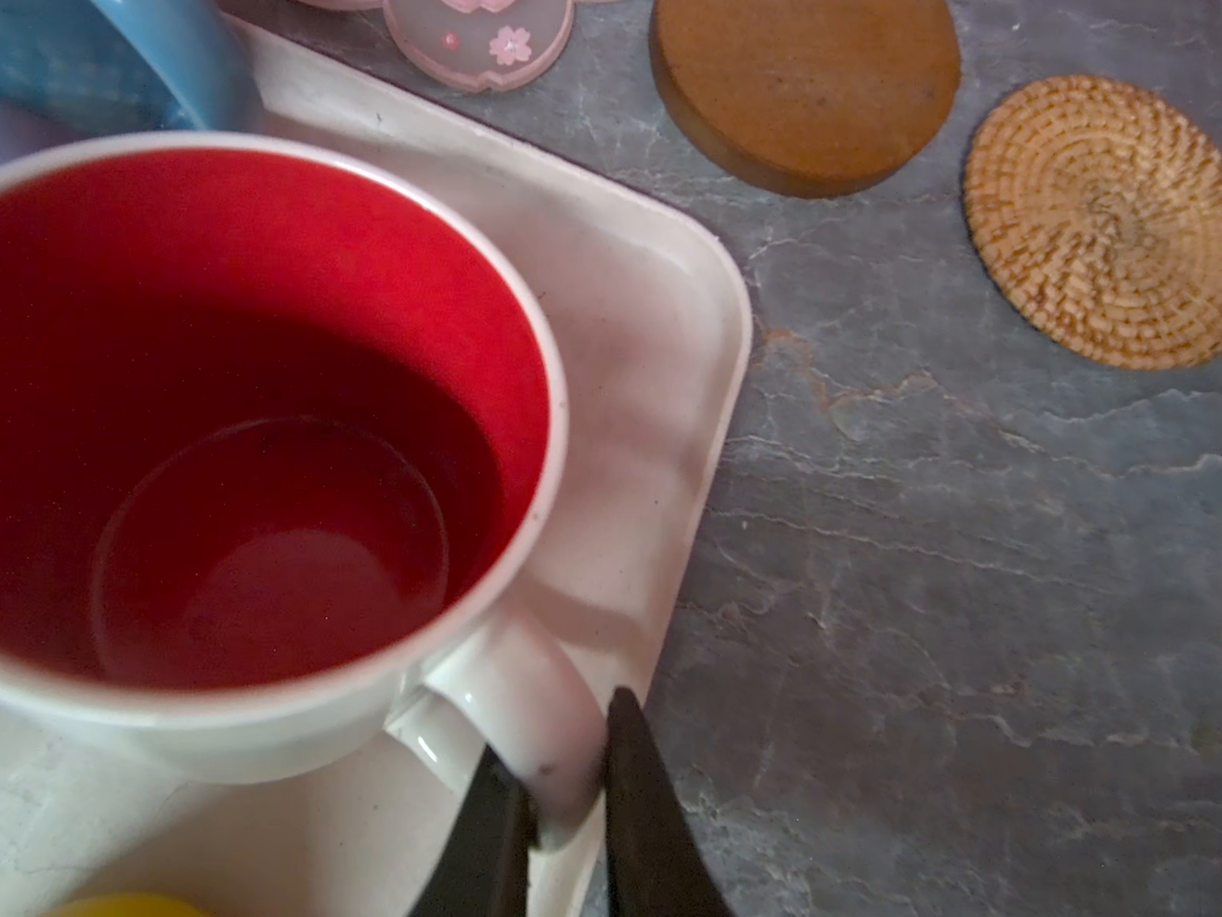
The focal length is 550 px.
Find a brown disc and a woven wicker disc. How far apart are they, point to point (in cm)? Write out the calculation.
Brown disc: at (806, 51), depth ~ 18.9 cm
Woven wicker disc: at (1109, 210), depth ~ 19.4 cm
Offset across the image ~ 12.1 cm
Depth offset = 19.4 - 18.9 = 0.5 cm
Total distance = sqrt(offset across the image**2 + depth offset**2) = sqrt(12.1**2 + 0.5**2) = 12.1 cm
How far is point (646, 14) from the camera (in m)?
0.200
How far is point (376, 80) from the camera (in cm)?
17.1
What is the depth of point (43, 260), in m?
0.077
